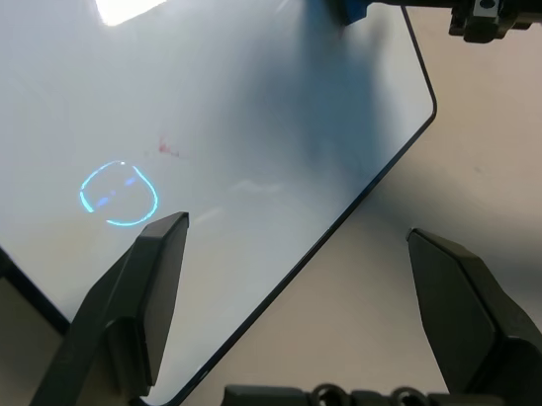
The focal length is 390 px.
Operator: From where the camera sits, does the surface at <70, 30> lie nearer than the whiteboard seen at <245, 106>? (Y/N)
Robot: Y.
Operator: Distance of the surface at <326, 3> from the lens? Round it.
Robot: Depth: 26 centimeters.
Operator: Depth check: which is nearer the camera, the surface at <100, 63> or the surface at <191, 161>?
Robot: The surface at <100, 63>, I think.
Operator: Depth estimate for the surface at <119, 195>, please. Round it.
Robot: Maybe 17 centimeters.
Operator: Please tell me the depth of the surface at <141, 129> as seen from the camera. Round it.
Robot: That's 18 centimeters.
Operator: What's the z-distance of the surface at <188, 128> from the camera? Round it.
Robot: 19 centimeters from the camera.
